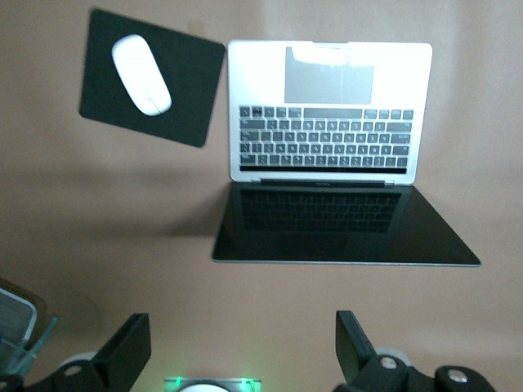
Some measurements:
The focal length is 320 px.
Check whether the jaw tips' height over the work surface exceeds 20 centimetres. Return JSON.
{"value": true}
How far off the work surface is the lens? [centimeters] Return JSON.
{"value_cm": 51.7}
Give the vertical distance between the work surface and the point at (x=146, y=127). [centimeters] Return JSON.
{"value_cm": 0.0}
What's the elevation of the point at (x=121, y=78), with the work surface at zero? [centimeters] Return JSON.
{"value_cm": 2.1}
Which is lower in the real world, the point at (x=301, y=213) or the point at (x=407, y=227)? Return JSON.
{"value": "point at (x=301, y=213)"}
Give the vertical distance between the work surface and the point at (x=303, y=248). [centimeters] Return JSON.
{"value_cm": 17.6}
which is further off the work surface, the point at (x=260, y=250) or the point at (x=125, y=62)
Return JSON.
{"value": "point at (x=260, y=250)"}
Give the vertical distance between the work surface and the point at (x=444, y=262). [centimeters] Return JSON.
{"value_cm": 20.0}
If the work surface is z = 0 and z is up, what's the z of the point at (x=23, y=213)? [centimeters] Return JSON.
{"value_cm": 0.0}
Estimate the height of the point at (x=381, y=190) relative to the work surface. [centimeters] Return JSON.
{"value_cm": 2.4}
